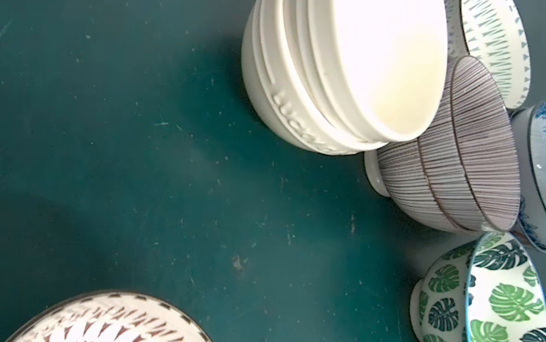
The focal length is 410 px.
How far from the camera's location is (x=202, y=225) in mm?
231

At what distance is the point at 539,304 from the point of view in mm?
373

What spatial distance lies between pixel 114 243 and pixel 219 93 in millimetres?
112

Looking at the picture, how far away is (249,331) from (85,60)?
0.170m

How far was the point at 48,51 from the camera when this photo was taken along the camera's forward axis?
18.5 centimetres

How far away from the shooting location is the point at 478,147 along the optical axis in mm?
354

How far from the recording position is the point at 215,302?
228 millimetres

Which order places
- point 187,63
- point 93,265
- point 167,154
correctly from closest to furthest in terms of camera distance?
point 93,265, point 167,154, point 187,63

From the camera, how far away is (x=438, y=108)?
0.282 m

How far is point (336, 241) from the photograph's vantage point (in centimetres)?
30.8

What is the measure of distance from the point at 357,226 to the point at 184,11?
0.617ft

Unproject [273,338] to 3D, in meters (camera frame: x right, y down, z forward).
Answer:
(-0.001, 0.096, 0.253)

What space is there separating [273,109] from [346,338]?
6.26 inches

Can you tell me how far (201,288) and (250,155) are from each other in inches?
3.39

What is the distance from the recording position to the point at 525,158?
367mm

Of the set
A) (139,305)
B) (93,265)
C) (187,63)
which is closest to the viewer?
(139,305)

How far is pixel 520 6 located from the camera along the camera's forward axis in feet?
2.071

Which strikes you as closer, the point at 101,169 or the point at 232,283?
the point at 101,169

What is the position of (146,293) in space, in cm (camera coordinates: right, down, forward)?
(-6.5, 5.9, 19.9)

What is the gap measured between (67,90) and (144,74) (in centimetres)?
4.6

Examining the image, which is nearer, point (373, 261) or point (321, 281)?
point (321, 281)

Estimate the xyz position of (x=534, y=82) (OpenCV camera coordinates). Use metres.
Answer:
(0.299, -0.096, 0.612)

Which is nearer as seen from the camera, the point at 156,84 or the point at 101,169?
the point at 101,169
